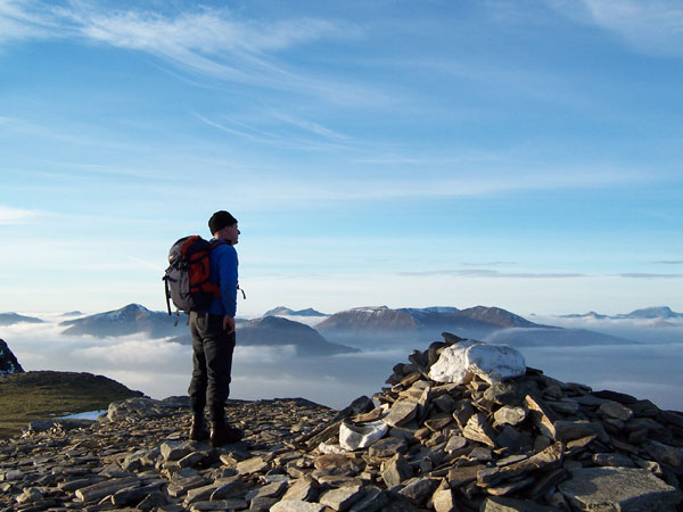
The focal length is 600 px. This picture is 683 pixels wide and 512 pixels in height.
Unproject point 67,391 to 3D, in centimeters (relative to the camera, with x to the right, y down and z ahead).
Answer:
(-1227, 610, 2680)

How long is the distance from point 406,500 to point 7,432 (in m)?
14.3

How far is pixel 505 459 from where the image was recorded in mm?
7820

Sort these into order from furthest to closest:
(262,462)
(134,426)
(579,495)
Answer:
(134,426), (262,462), (579,495)

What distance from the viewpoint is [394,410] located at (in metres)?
9.77

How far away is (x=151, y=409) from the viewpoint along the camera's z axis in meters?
17.8

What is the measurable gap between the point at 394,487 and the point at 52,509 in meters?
4.83

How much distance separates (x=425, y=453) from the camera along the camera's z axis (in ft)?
27.8

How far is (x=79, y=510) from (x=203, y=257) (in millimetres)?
4202

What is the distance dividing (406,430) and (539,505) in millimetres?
2594

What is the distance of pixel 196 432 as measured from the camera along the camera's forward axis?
11344 mm

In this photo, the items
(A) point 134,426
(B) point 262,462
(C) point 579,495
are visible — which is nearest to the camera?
(C) point 579,495

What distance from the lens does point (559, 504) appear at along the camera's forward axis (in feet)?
23.2

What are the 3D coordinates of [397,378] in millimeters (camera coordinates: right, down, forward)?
(1099, 2388, 11664)

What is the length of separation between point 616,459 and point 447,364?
3116 millimetres

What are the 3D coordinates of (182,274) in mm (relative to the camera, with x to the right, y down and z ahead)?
(-2731, 323, 10281)

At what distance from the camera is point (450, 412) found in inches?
372

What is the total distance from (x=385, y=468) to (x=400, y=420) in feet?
4.33

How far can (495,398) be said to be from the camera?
9.15 meters

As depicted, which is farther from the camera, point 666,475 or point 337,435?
point 337,435

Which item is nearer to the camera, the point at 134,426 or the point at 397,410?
the point at 397,410

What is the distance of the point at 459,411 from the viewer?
921 cm

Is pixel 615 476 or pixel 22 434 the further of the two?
pixel 22 434
